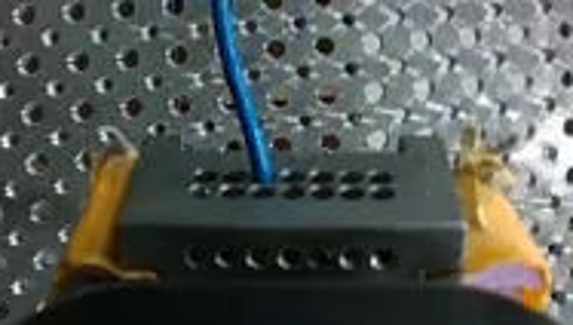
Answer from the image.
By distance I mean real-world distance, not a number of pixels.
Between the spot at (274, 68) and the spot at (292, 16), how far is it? 0.023 m
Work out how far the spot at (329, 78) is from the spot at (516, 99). 0.077 m
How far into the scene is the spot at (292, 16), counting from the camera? 0.372 m
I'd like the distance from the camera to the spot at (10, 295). 0.380 m
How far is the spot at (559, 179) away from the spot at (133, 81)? 0.180 m
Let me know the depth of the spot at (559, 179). 0.378 m
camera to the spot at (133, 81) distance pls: 0.373 m
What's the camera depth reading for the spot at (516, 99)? 0.376 m
